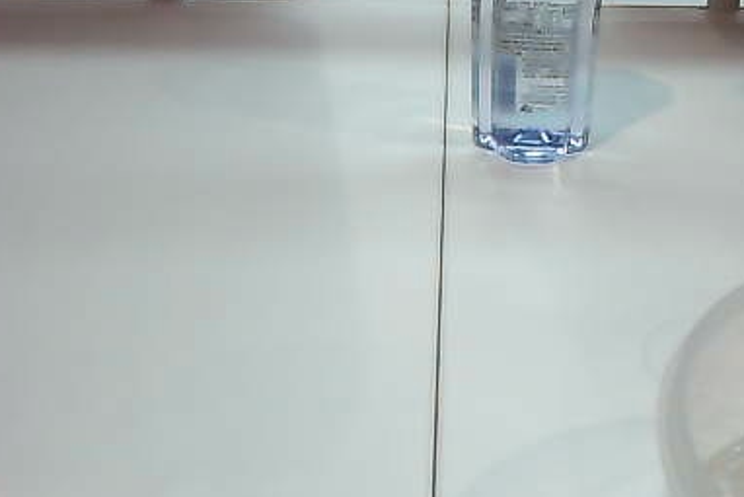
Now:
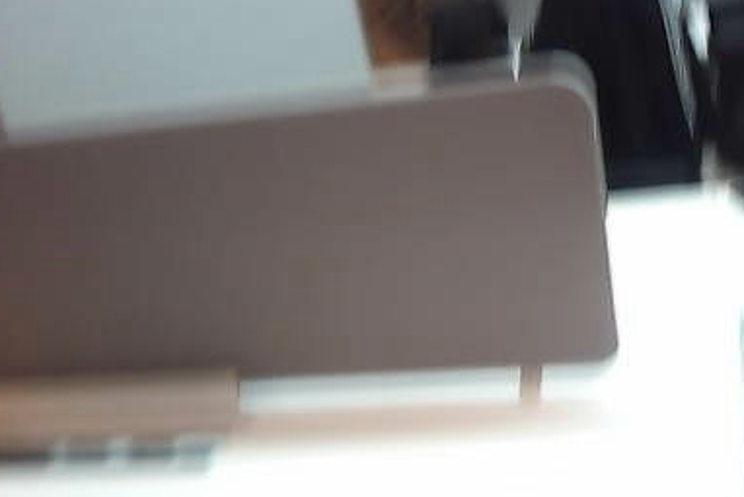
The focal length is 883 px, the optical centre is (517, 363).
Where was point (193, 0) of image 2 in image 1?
out of view
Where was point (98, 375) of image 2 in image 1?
out of view
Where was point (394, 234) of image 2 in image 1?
out of view
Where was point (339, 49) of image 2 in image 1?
out of view
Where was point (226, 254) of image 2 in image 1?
out of view
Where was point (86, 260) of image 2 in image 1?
out of view
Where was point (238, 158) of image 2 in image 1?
out of view
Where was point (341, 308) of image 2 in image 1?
out of view
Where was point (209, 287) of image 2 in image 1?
out of view
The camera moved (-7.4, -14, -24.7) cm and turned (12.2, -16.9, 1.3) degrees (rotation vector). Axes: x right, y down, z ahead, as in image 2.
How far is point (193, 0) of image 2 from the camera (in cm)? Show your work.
Same point in image 1: out of view, so can't triangulate
Estimated depth ≈ 220.8 cm
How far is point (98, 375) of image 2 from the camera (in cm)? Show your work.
Same point in image 1: out of view, so can't triangulate
Estimated depth ≈ 102.0 cm
